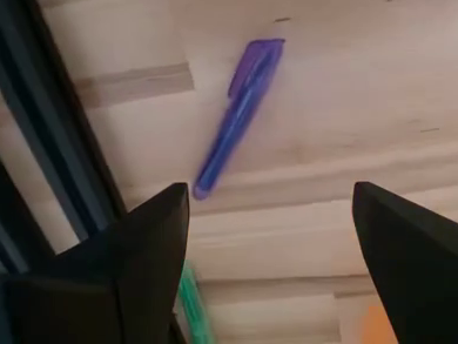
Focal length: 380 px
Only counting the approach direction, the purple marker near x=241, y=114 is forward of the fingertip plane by 6.6 cm.
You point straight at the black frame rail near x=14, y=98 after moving 10.3 cm to the left and 1.7 cm up.
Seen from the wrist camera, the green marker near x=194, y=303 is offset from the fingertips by 3.7 cm to the left.
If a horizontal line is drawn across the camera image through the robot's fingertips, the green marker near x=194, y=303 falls below it.
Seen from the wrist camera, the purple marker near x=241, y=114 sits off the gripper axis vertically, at 0.6 cm up.
